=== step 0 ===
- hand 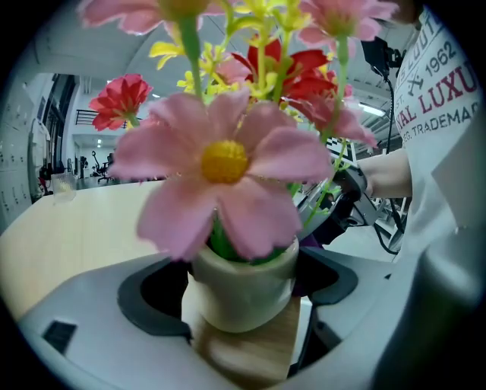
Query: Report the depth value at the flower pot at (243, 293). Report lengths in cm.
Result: 7.1 centimeters.
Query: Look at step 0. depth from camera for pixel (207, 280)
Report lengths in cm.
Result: 7.6 centimeters.
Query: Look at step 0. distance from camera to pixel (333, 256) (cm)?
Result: 6.9 centimeters.
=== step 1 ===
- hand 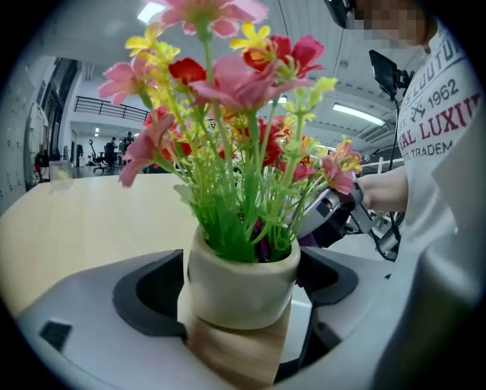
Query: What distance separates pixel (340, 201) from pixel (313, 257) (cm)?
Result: 13.7 centimeters.
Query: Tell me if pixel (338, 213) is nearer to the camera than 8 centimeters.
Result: No.
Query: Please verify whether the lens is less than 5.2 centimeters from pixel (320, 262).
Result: No.
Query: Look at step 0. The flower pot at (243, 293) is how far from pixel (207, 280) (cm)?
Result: 2.9 centimeters.
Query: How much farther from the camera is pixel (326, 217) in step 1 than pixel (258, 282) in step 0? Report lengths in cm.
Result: 7.1 centimeters.
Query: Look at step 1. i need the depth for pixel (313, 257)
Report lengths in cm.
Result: 7.3 centimeters.
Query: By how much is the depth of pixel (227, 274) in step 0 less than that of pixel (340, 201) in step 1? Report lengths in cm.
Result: 8.5 centimeters.
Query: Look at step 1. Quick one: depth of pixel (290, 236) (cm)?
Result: 8.8 centimeters.
